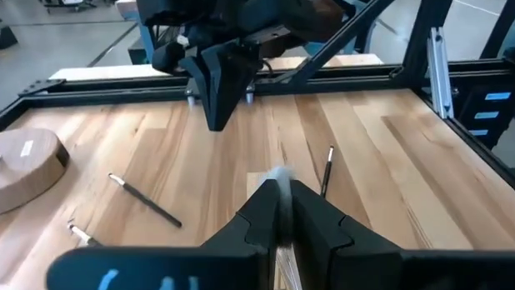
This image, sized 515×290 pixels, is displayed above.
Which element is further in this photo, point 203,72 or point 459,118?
point 459,118

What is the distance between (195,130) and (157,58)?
5.94 inches

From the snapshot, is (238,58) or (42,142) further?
(42,142)

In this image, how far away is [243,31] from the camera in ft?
0.736

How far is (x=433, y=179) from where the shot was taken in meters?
0.329

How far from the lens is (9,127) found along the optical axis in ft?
1.508

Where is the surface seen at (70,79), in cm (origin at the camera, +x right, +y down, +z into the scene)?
(-39.3, -13.8, 57.0)

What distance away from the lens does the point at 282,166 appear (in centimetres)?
35.9

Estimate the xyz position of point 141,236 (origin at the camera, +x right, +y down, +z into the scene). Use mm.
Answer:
(-123, 96, 284)

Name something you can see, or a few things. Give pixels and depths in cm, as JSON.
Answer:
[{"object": "brush", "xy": [281, 180], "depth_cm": 10.3}]

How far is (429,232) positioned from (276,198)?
0.855 feet

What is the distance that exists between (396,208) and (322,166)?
0.332 feet

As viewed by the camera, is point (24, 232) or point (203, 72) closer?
point (203, 72)

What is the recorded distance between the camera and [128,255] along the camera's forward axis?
0.112ft

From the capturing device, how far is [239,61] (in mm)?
256

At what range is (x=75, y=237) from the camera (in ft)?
0.940

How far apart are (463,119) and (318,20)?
1.626 feet

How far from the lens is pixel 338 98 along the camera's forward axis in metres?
0.496
